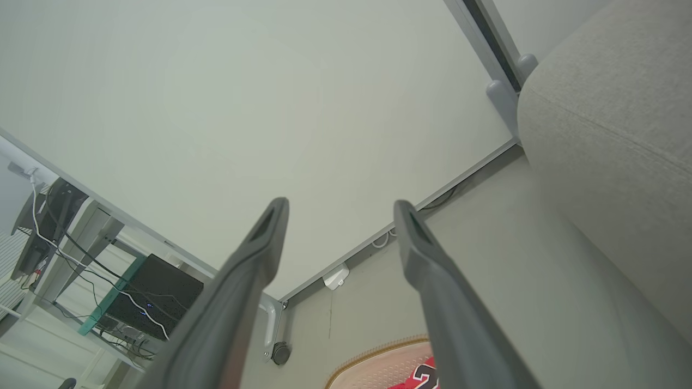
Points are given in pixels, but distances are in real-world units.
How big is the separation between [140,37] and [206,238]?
53.4 centimetres

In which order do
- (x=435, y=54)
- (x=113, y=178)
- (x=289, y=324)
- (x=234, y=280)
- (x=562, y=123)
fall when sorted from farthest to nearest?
(x=289, y=324), (x=113, y=178), (x=435, y=54), (x=562, y=123), (x=234, y=280)

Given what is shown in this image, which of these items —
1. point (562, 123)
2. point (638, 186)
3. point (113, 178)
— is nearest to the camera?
point (638, 186)

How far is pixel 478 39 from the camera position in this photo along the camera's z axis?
1.817ft

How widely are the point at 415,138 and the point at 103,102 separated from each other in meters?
0.73

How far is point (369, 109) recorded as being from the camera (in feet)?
2.03

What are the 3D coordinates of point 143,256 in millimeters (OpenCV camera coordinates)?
(-1108, 341, 1420)

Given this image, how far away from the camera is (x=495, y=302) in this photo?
52.6 cm

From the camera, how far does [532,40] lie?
56.1cm

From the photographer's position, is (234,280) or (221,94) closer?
(234,280)

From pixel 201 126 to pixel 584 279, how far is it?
0.83m

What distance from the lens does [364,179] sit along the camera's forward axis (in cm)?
71.4

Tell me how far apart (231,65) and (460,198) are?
0.68 meters

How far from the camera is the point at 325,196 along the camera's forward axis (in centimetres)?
73.8

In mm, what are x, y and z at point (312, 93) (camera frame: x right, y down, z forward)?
(-76, -226, 596)

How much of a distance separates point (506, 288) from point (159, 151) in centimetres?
84.9

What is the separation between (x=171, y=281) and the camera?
1.62 m

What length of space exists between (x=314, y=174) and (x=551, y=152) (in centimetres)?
50.7

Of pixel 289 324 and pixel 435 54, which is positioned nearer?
pixel 435 54

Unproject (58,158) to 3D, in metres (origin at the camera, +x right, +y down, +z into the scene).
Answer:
(-0.743, -0.093, 0.648)

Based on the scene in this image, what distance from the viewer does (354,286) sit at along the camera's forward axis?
852mm

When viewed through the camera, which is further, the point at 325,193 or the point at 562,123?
the point at 325,193

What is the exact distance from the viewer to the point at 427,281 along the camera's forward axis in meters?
0.08
